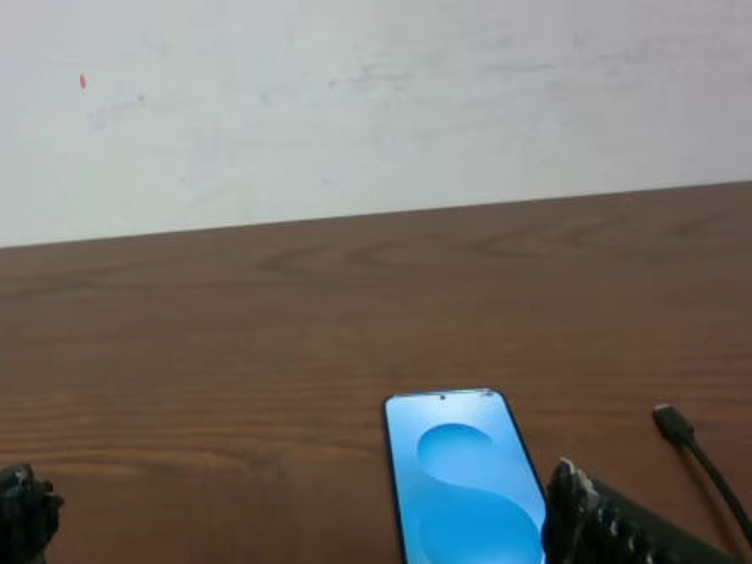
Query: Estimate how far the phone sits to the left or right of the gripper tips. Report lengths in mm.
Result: right 84 mm
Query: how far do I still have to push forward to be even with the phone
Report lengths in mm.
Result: about 144 mm
